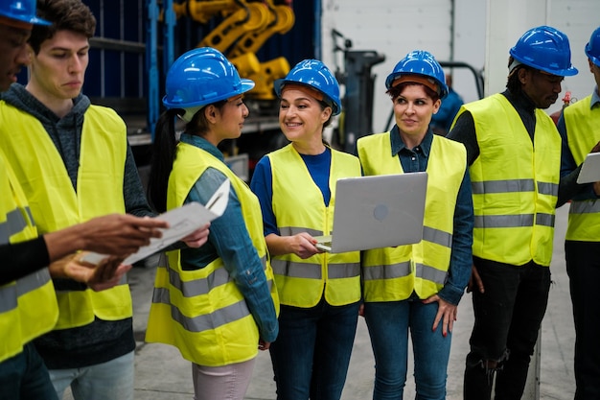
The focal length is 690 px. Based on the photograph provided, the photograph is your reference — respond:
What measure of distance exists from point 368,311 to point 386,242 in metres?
0.35

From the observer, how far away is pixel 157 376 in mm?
3629

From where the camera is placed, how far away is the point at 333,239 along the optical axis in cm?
197

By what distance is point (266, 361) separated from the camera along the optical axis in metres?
3.88

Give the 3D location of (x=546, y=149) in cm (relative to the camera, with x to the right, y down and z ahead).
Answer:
(90, -19, 253)

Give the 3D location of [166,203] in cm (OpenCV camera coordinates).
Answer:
(-38, 1, 199)

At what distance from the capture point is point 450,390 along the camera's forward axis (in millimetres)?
3395

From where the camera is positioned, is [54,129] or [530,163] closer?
[54,129]

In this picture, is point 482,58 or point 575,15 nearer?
point 575,15

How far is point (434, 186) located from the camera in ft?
7.45

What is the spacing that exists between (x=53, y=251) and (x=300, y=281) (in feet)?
3.35

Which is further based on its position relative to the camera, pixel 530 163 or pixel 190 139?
pixel 530 163

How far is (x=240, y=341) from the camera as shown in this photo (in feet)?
6.09

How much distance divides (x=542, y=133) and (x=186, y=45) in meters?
6.12

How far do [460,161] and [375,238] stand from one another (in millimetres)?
471

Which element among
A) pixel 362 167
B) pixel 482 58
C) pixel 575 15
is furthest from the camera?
pixel 482 58

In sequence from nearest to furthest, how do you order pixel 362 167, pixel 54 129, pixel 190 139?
pixel 54 129
pixel 190 139
pixel 362 167

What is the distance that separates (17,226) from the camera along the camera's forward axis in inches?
56.0

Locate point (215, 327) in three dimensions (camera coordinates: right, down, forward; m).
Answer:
(-0.23, 0.34, 1.84)

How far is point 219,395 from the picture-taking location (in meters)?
1.90

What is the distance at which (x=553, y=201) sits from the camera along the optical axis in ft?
8.39

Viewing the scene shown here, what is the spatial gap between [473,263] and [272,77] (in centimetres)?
609

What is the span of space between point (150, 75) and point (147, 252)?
4168 millimetres
